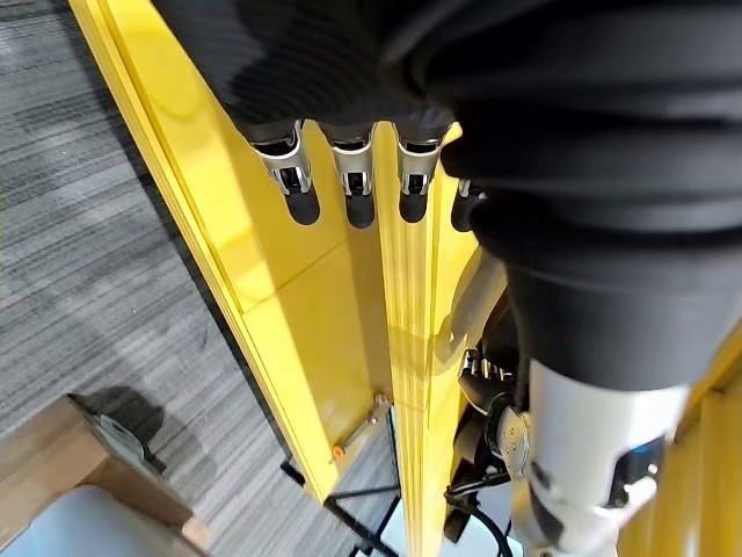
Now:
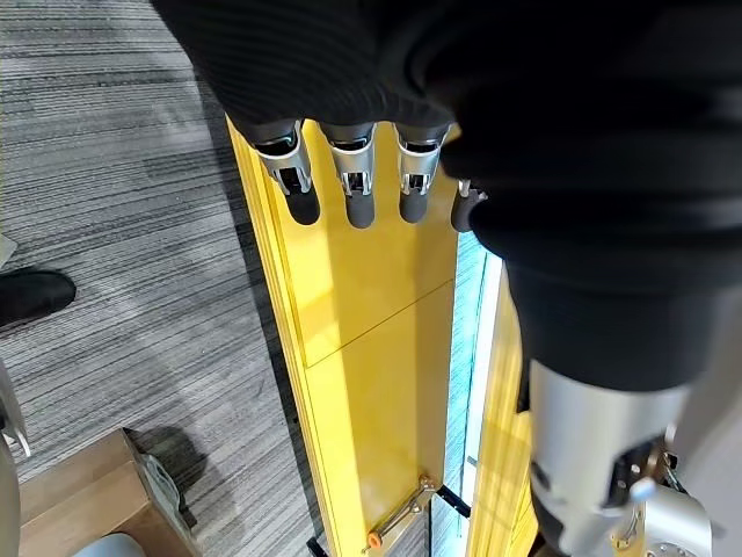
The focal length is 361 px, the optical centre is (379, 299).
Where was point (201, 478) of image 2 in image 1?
[161, 428]
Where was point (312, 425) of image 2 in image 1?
[260, 365]
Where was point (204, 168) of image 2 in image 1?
[87, 115]
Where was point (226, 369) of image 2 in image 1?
[163, 325]
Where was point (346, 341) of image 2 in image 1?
[280, 284]
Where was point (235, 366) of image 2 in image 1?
[173, 321]
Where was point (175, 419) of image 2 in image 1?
[121, 379]
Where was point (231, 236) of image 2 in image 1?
[136, 188]
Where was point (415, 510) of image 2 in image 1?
[373, 421]
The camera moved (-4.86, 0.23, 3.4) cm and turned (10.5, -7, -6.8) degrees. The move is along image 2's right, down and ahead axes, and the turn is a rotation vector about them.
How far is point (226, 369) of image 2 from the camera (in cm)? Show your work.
In image 1: (163, 325)
Lens distortion: small
Without the rotation = (163, 325) rotated by (-10.5, 7, 6.8) degrees = (210, 367)
Disparity in x = 210 − 226 = -16 px
Pixels from centre = 210 − 379 = -169 px
Depth = (focal length × move right − pixels from centre × move ahead) ÷ disparity = (361 × (-4.86) − (-169) × 3.4) ÷ (-16) = (-1754.46 − (-574.6)) ÷ (-16) = -1179.86 ÷ (-16) = 73.7 cm
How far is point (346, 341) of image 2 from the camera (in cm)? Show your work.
In image 1: (280, 284)
Lens distortion: small
Without the rotation = (280, 284) rotated by (-10.5, 7, 6.8) degrees = (324, 341)
Disparity in x = 324 − 346 = -22 px
Pixels from centre = 324 − 379 = -55 px
Depth = (focal length × move right − pixels from centre × move ahead) ÷ disparity = (361 × (-4.86) − (-55) × 3.4) ÷ (-22) = (-1754.46 − (-187)) ÷ (-22) = -1567.46 ÷ (-22) = 71.2 cm
